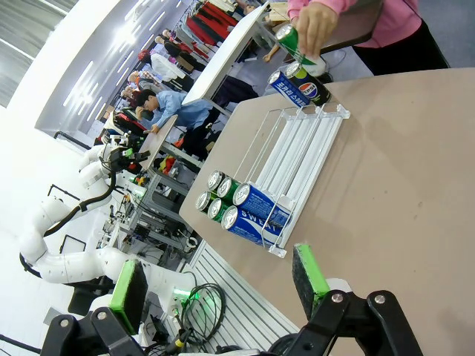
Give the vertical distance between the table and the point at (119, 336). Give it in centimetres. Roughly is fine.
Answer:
39cm
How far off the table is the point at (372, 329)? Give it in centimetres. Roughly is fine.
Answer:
31cm
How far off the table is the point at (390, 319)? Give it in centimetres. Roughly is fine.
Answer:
31cm
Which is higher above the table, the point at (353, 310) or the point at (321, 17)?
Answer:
The point at (353, 310)
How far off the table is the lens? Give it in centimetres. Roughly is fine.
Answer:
42cm
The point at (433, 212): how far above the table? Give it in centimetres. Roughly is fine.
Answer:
0cm
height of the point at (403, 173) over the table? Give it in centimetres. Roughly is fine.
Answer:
0cm
